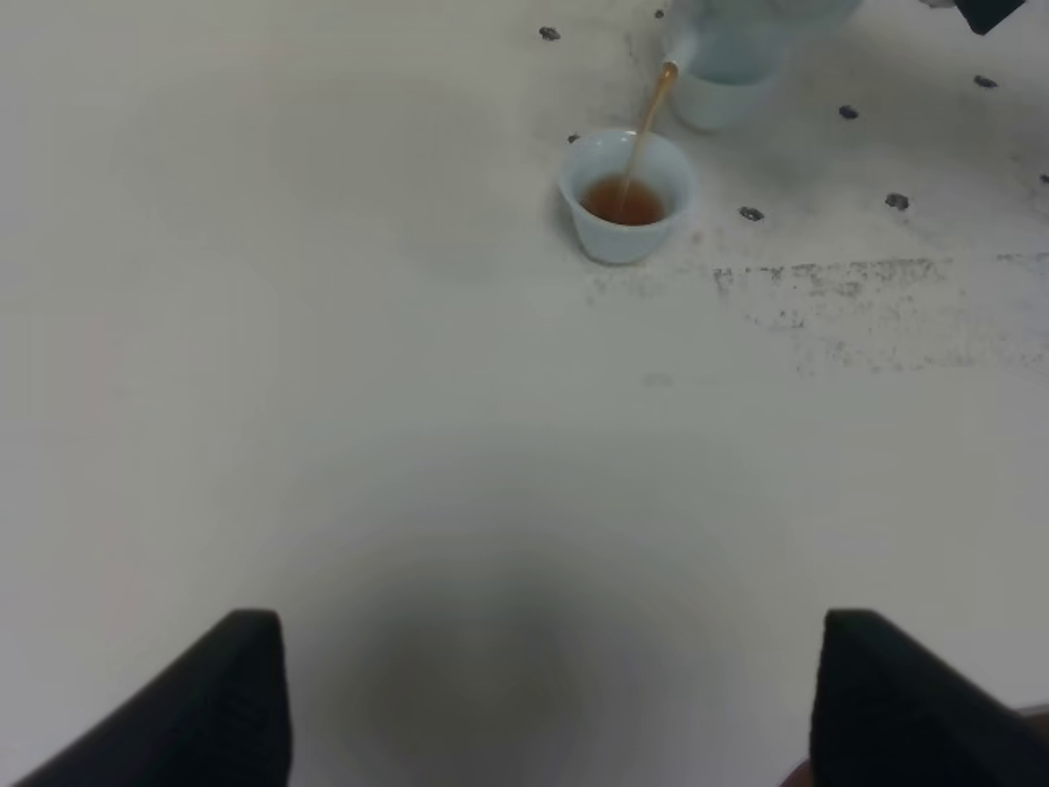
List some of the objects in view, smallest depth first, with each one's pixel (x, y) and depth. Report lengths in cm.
1. white cup: [663, 168], 41.2 cm
2. white cup: [702, 104], 45.5 cm

